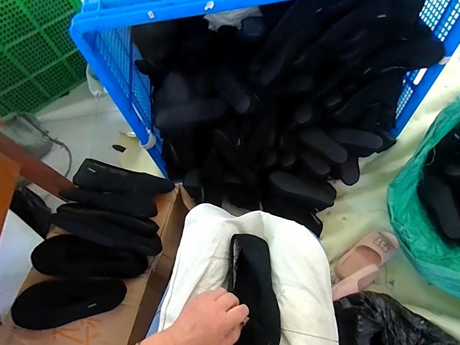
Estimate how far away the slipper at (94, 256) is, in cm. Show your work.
Opposite edges: (31, 254), (147, 258)
True size parallel to the image plane ≈ 28.7 cm
Size in pixels = √((147 - 31)² + (258 - 254)²) = 116 px
Focal length ≈ 260 px
Depth = focal length · true size / size in pixels = 260 · 28.7 / 116 = 64.3 cm
